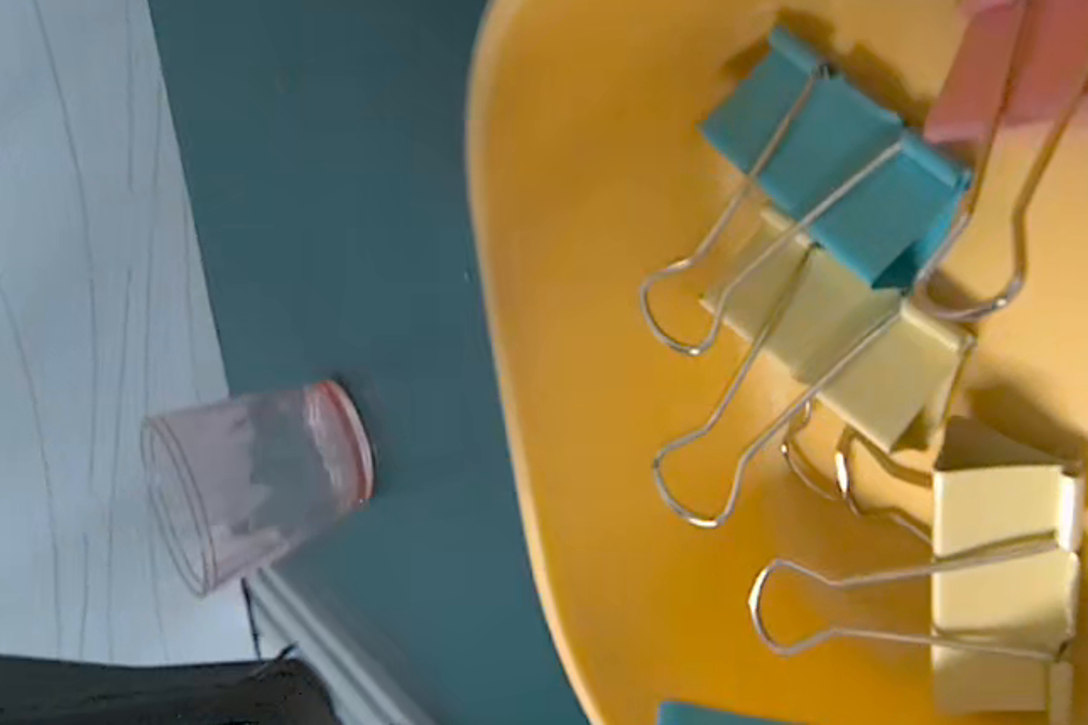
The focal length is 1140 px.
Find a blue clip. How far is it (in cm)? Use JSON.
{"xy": [815, 142], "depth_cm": 22.0}
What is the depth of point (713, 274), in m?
0.247
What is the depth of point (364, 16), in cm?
39.2
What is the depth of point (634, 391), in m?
0.240
